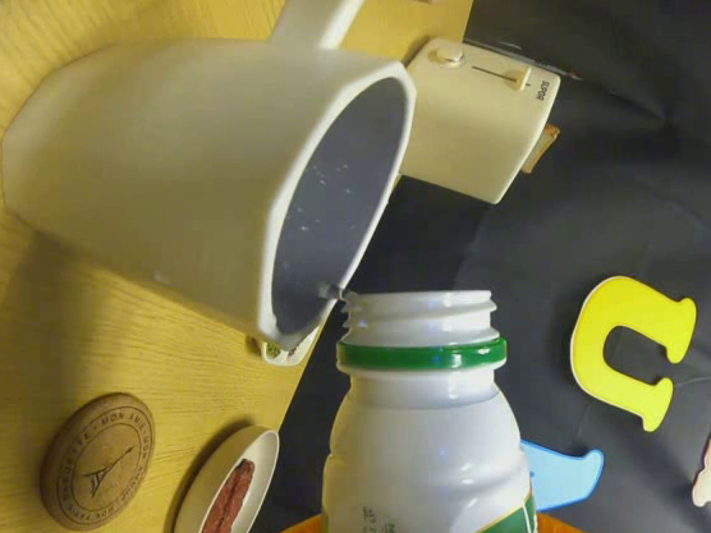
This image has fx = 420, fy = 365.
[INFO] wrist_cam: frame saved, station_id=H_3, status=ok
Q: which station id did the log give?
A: H_3
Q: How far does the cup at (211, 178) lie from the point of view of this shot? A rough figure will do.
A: 68 millimeters
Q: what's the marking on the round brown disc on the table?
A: an Eiffel Tower ringed by lettering
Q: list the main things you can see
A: A white cup, a white bottle, a toaster, a round brown disc, a white dish with something reddish-brown in it, and yellow and blue cutout shapes.
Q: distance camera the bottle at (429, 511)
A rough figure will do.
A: 72 millimeters
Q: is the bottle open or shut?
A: open, no cap on
